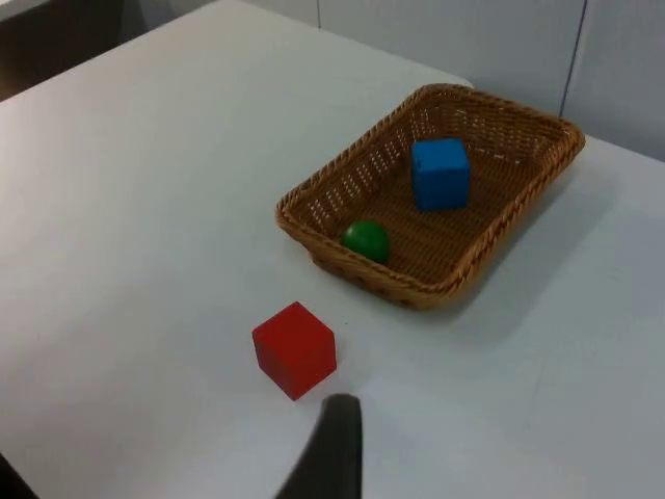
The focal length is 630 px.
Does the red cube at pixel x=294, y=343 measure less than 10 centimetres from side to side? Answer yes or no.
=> yes
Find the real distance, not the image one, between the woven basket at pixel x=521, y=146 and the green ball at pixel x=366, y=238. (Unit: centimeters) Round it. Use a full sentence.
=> The distance from the woven basket at pixel x=521, y=146 to the green ball at pixel x=366, y=238 is 23 centimetres.
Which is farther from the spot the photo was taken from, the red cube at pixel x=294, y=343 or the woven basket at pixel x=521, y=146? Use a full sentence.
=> Of the red cube at pixel x=294, y=343 and the woven basket at pixel x=521, y=146, the one with the larger depth is the woven basket.
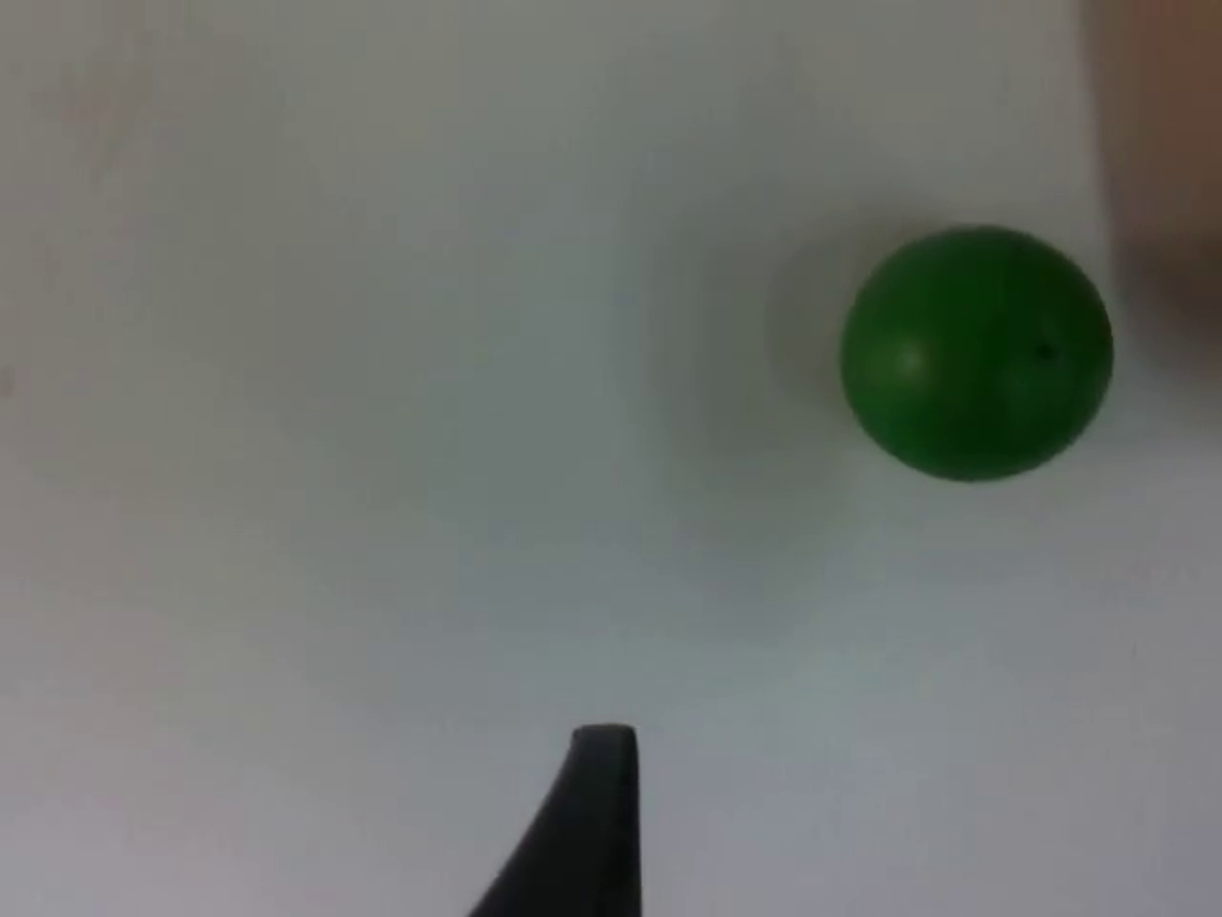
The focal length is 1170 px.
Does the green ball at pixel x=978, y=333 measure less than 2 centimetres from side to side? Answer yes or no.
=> no
